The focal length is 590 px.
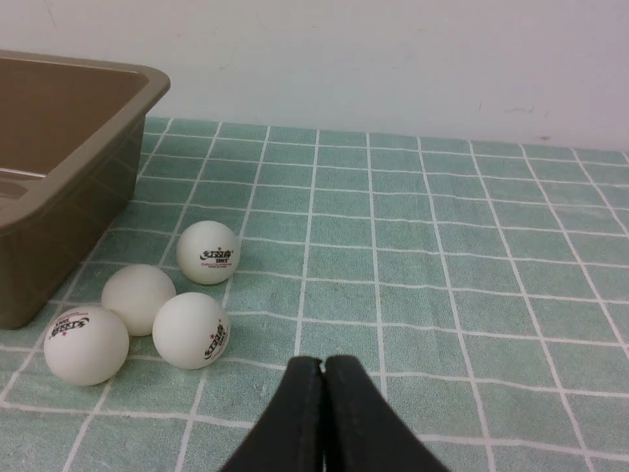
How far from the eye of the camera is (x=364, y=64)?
0.548 metres

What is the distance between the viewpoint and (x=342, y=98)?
0.570 meters

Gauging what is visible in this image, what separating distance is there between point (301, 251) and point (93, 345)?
16.7 centimetres

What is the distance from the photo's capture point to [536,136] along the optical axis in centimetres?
58.3

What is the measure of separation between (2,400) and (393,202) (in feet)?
1.005

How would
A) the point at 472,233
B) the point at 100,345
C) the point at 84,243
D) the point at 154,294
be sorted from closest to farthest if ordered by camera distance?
1. the point at 100,345
2. the point at 154,294
3. the point at 84,243
4. the point at 472,233

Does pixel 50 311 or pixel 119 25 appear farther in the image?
pixel 119 25

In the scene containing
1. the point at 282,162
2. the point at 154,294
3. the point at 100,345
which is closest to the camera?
the point at 100,345

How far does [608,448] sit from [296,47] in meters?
0.404

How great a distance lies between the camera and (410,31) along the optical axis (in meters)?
0.527

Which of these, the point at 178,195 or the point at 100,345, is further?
the point at 178,195

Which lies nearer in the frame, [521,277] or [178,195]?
[521,277]

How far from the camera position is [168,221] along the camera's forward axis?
1.436ft

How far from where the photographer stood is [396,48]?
537 mm

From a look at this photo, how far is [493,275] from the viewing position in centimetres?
40.4

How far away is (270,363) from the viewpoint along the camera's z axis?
0.327 metres

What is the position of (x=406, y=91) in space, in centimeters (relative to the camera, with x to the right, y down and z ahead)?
(8.6, -13.6, 56.2)

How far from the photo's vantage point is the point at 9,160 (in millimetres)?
482

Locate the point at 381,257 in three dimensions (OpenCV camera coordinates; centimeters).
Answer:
(4.6, 1.5, 41.5)

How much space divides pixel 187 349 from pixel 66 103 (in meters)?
0.253

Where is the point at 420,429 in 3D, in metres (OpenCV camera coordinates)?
(0.053, 0.096, 0.294)

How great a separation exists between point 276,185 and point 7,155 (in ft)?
0.717

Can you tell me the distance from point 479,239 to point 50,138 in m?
0.340
